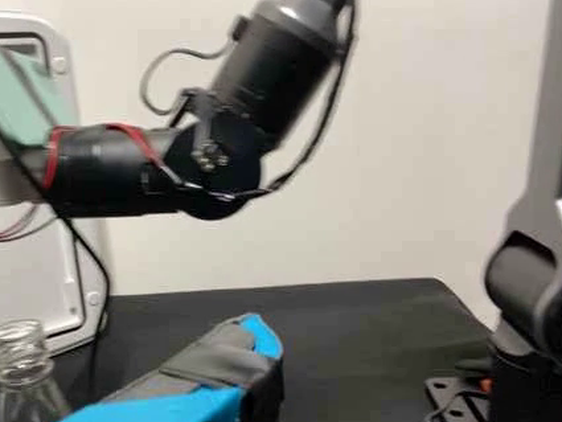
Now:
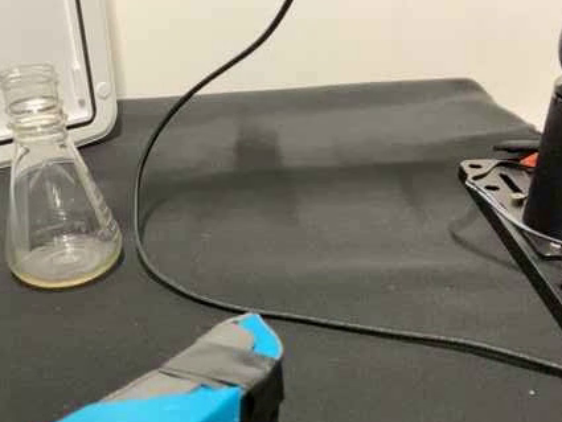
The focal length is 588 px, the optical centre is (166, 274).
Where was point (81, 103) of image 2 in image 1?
[72, 311]
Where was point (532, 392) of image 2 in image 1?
out of view
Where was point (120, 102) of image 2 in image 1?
[111, 300]
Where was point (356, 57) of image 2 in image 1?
[326, 259]
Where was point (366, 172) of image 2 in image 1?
[339, 386]
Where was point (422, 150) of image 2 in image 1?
[391, 360]
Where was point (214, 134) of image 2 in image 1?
[197, 336]
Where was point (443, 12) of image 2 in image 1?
[401, 221]
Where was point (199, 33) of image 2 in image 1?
[182, 240]
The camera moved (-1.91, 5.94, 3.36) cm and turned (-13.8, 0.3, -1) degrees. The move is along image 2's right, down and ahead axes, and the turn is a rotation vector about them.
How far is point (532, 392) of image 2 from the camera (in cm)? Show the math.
Same point in image 1: out of view, so can't triangulate
Depth by eye ≈ 26.6 cm
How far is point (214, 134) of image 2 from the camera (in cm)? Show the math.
Same point in image 1: (197, 336)
Lens distortion: small
Without the rotation = (197, 336) rotated by (13.8, -0.3, 1) degrees = (194, 194)
Shift in y = 194 - 134 = 60 px
Pixels from centre = 194 - 274 = -80 px
Depth = (focal length * move down - pixels from centre * move ahead) / shift = (588 * 5.94 - (-80) * 3.36) / 60 = (3492.72 - (-268.8)) / 60 = 3761.52 / 60 = 62.7 cm
